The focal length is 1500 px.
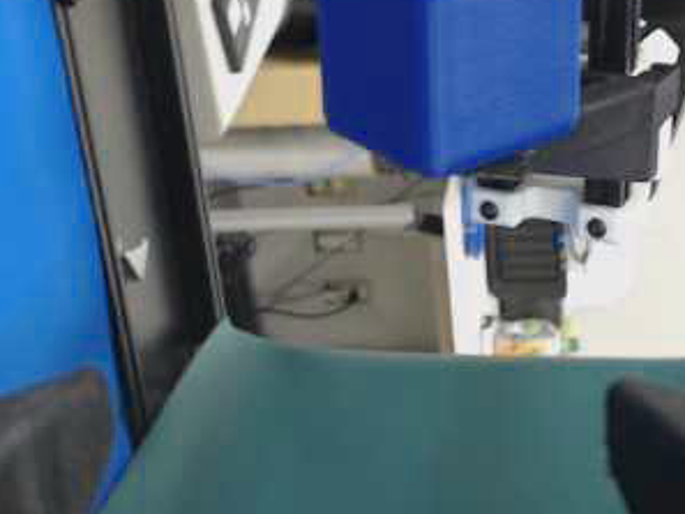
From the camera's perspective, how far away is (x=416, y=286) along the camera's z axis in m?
3.448

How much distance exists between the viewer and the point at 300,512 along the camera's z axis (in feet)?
2.710

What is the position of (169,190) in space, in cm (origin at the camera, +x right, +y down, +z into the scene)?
(-10.8, -4.1, 94.6)

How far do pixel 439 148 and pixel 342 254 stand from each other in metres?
3.186

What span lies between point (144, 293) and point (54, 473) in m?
0.766

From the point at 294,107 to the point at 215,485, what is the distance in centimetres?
198.2

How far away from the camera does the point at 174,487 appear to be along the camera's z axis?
848mm

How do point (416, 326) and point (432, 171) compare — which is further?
point (416, 326)

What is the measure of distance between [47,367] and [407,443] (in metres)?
0.234

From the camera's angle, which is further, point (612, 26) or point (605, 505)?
point (605, 505)

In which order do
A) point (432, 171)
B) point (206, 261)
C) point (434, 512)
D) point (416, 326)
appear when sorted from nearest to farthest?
1. point (432, 171)
2. point (434, 512)
3. point (206, 261)
4. point (416, 326)

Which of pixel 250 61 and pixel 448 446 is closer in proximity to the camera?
pixel 448 446

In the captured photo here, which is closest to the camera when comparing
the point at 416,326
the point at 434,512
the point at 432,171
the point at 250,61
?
the point at 432,171

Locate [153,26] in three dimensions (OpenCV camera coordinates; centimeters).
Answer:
(-11.2, -13.7, 90.7)

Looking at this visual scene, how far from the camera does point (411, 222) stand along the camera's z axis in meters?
2.634

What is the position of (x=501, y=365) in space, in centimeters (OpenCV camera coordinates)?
(10.4, 7.1, 97.5)

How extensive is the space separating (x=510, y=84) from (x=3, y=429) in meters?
0.187

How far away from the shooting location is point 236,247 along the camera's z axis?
320.7 centimetres

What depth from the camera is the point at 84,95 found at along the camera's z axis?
78.7cm

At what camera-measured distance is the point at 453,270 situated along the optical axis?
2.600m

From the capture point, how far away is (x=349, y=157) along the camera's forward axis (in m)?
2.778

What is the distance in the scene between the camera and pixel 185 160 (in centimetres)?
94.3

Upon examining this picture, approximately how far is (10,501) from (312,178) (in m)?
2.695
